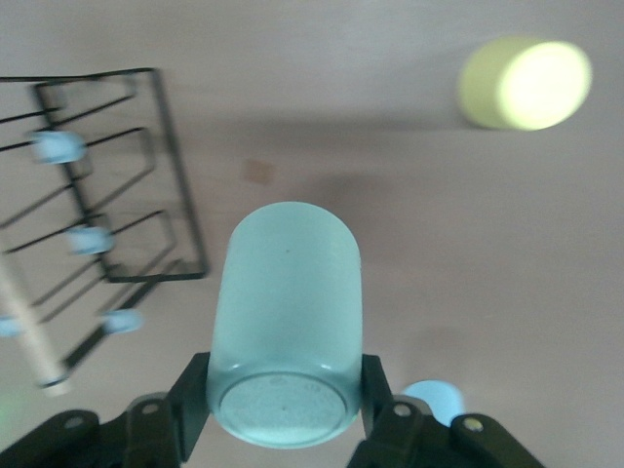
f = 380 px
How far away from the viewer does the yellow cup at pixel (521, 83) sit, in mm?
Roughly 255 mm from the viewpoint.

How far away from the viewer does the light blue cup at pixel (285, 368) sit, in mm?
Roughly 124 mm from the viewpoint.

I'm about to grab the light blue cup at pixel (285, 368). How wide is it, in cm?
I'd say 5.7 cm.

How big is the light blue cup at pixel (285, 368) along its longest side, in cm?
Somewhere around 10.4 cm.

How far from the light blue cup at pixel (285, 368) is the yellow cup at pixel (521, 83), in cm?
24.8 cm or so.

